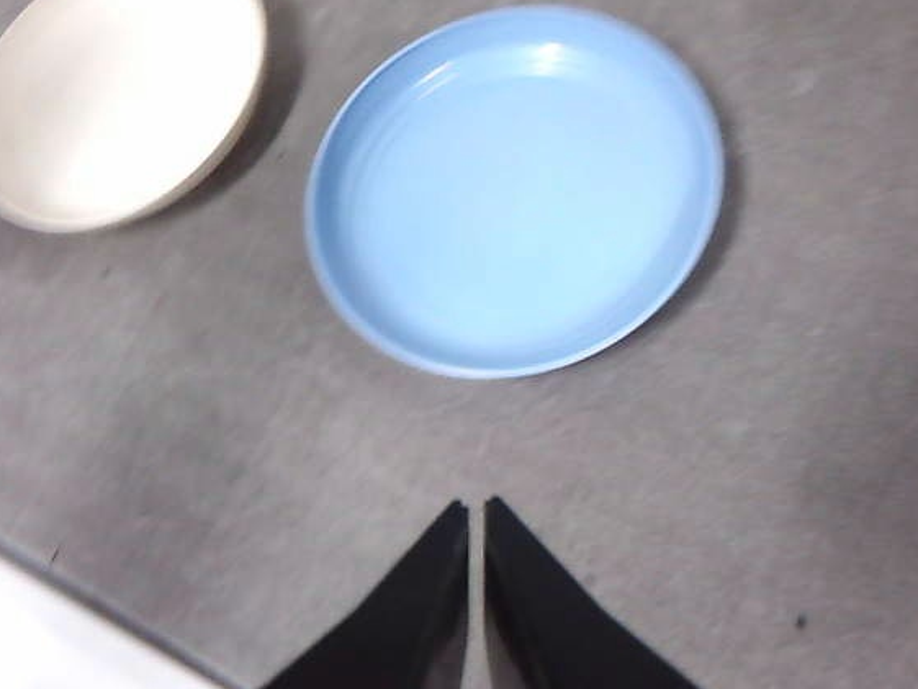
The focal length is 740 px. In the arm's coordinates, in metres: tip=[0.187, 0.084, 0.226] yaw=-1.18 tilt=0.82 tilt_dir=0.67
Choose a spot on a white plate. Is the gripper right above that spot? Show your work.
White plate: pixel (117, 90)
Spot straight below the gripper: (610, 608)
Error right in the picture: about -0.279 m
Error up in the picture: about 0.302 m
Picture right, in the arm's axes = (cos(yaw), sin(yaw)) = (cos(-1.18), sin(-1.18)) = (0.381, -0.925)
Picture up, in the arm's axes = (-sin(yaw), cos(yaw)) = (0.925, 0.381)
Move = error right * picture right + error up * picture up = -0.279 * (0.381, -0.925) + 0.302 * (0.925, 0.381) = (0.173, 0.373) m
New position = tip + move = (0.187, 0.084) + (0.173, 0.373) = (0.360, 0.457) m
Length of the move = sqrt(0.173^2 + 0.373^2) = 0.411 m
Lined up (within 0.02 m)? 0.411 >= 0.02, so no
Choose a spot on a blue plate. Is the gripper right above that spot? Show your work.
Blue plate: pixel (516, 184)
Spot straight below the gripper: (610, 608)
Error right in the picture: about -0.033 m
Error up in the picture: about 0.202 m
Picture right, in the arm's axes = (cos(yaw), sin(yaw)) = (cos(-1.18), sin(-1.18)) = (0.381, -0.925)
Picture up, in the arm's axes = (-sin(yaw), cos(yaw)) = (0.925, 0.381)
Move = error right * picture right + error up * picture up = -0.033 * (0.381, -0.925) + 0.202 * (0.925, 0.381) = (0.174, 0.107) m
New position = tip + move = (0.187, 0.084) + (0.174, 0.107) = (0.361, 0.191) m
Length of the move = sqrt(0.174^2 + 0.107^2) = 0.204 m
Lined up (within 0.02 m)? 0.204 >= 0.02, so no
